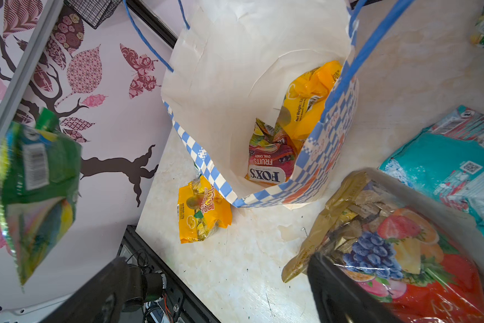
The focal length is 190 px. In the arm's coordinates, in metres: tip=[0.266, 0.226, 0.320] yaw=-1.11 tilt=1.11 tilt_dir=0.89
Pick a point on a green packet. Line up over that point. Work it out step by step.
Green packet: pixel (37, 172)
Going straight down, the gripper lands at: (339, 267)
Gap right in the picture ≈ -0.153 m
Gap up in the picture ≈ 0.067 m
Picture right, in the arm's axes = (cos(yaw), sin(yaw)) = (cos(-1.11), sin(-1.11)) = (0.445, -0.896)
Picture up, in the arm's axes = (-sin(yaw), cos(yaw)) = (0.896, 0.445)
Move = gap right × picture right + gap up × picture up = -0.153 × (0.445, -0.896) + 0.067 × (0.896, 0.445) = (-0.008, 0.167) m
Goal = tip + move = (0.266, 0.226) + (-0.008, 0.167) = (0.258, 0.393) m
Length of the move = √((-0.008)² + 0.167²) = 0.167 m
Lined up before moving (within 0.02 m)? 0.167 ≥ 0.02, so no
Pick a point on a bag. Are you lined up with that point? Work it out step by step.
Bag: pixel (233, 57)
Going straight down, the gripper lands at: (339, 267)
Gap right in the picture ≈ -0.067 m
Gap up in the picture ≈ 0.353 m
Picture right, in the arm's axes = (cos(yaw), sin(yaw)) = (cos(-1.11), sin(-1.11)) = (0.445, -0.896)
Picture up, in the arm's axes = (-sin(yaw), cos(yaw)) = (0.896, 0.445)
Move = gap right × picture right + gap up × picture up = -0.067 × (0.445, -0.896) + 0.353 × (0.896, 0.445) = (0.286, 0.217) m
Goal = tip + move = (0.266, 0.226) + (0.286, 0.217) = (0.552, 0.443) m
Length of the move = √(0.286² + 0.217²) = 0.359 m
Lined up (within 0.02 m)? 0.359 ≥ 0.02, so no
